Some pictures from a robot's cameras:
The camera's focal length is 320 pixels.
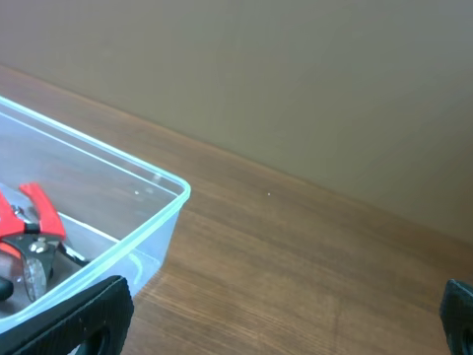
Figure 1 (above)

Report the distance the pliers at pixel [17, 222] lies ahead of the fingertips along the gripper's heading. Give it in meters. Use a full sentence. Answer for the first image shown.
The approach depth from the fingertips to the pliers at pixel [17, 222] is about 0.162 m.
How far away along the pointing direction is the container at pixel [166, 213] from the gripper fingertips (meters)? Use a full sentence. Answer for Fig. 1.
Depth-wise, along the approach, the container at pixel [166, 213] lies in front of the fingers by 0.143 m.
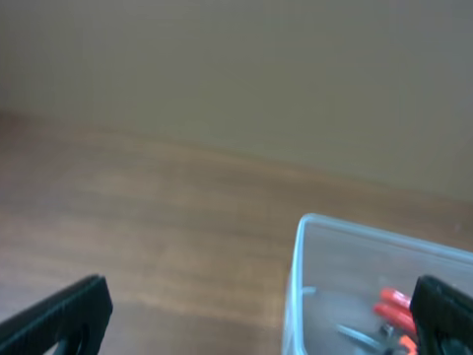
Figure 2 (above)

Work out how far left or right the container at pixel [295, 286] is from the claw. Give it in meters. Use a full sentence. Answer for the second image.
Relative to the jaws, the side-to-side position of the container at pixel [295, 286] is 0.028 m to the right.
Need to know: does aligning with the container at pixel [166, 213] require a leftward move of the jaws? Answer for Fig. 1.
Yes.
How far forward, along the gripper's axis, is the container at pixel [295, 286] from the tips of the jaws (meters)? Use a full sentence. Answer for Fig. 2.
Moving straight along its axis, the tool tip reaches the level of the container at pixel [295, 286] after 0.135 m.
